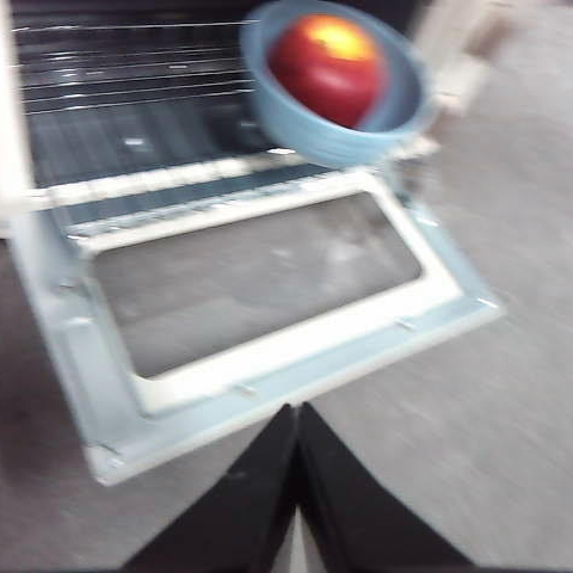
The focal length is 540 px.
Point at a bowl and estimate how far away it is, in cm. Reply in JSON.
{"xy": [313, 133], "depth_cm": 33.1}
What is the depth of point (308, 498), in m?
0.102
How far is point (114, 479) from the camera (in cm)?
25.9
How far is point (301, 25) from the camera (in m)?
0.340
